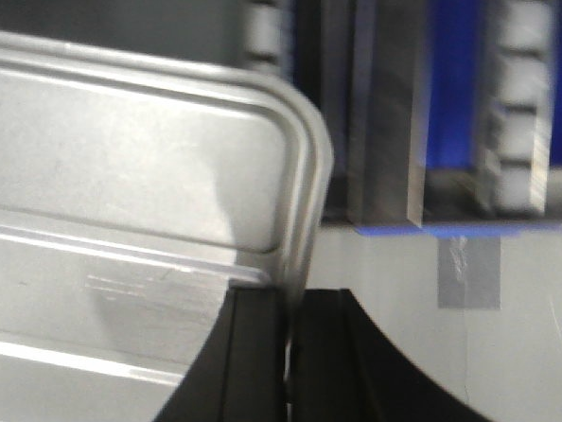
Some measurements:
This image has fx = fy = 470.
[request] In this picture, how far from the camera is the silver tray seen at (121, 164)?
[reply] Around 116 millimetres.
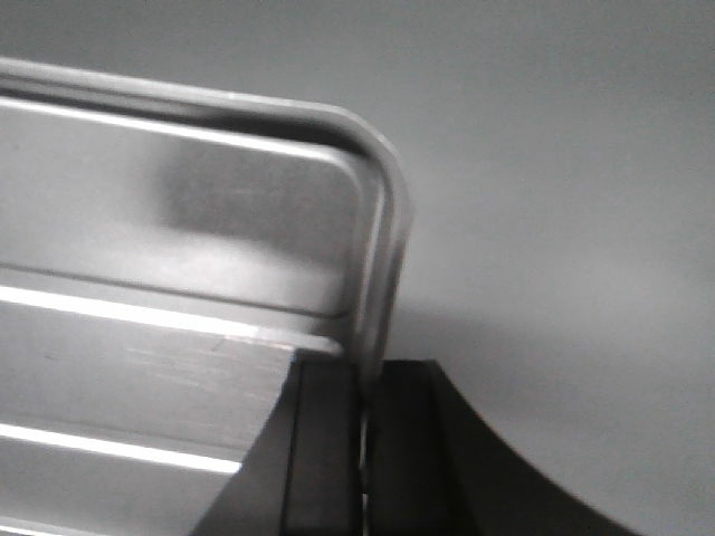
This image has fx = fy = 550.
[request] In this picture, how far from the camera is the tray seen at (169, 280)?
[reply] Around 130 millimetres.
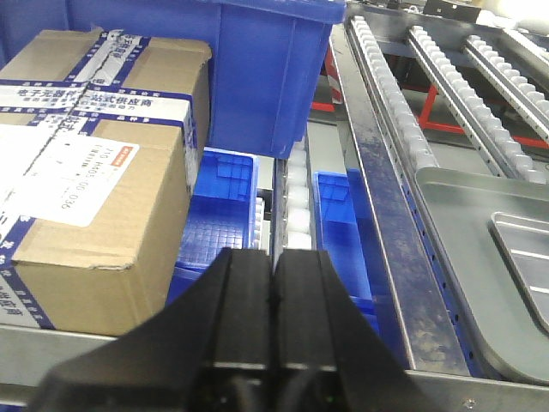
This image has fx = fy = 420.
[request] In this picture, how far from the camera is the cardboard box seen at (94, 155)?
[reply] Around 268 millimetres.
